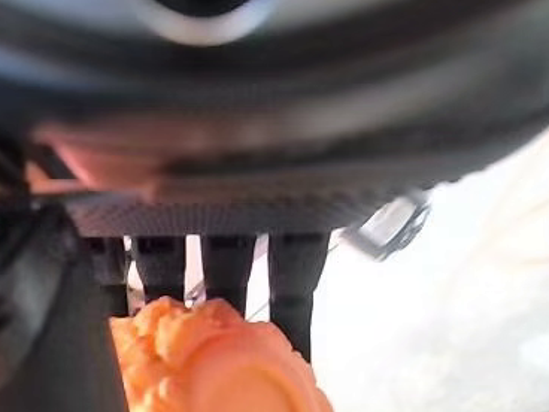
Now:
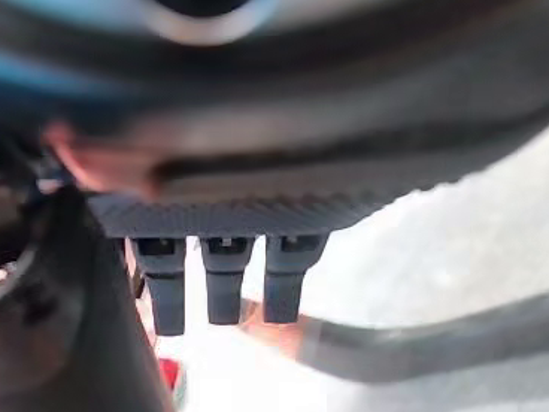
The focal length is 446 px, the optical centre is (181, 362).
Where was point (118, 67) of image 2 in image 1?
on the gripper
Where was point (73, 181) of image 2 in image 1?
on the gripper
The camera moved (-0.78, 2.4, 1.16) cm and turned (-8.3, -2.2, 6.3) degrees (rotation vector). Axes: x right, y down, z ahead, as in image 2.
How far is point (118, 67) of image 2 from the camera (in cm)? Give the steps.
Same point in image 1: it moves with the camera, so can't triangulate
Depth ≈ 4.1 cm
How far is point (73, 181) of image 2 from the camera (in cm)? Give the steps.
Same point in image 1: it moves with the camera, so can't triangulate
Depth ≈ 5.1 cm
